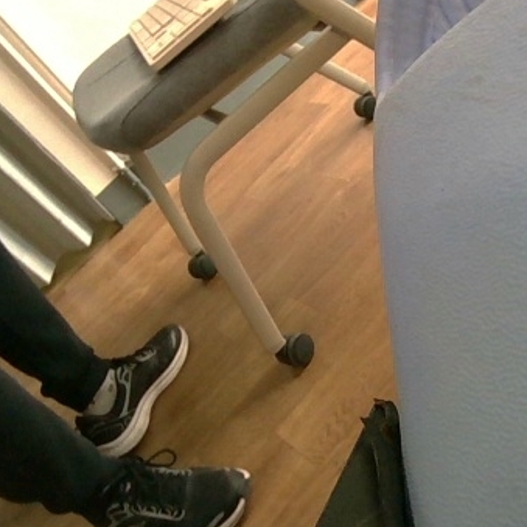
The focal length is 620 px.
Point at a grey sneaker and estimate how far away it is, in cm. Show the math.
Pixel: (184, 509)
Opposite edges: (104, 501), (241, 516)
Apparent size = sqrt((241 - 104)^2 + (516 - 501)^2) = 138 px
Actual size: about 17.9 cm
Distance = focal length * actual size / apparent size = 620 * 17.9 / 138 = 80.4 cm
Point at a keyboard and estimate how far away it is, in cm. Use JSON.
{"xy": [190, 8], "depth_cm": 79.1}
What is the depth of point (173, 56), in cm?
76.2
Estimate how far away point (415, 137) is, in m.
0.076
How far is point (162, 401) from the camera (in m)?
1.052
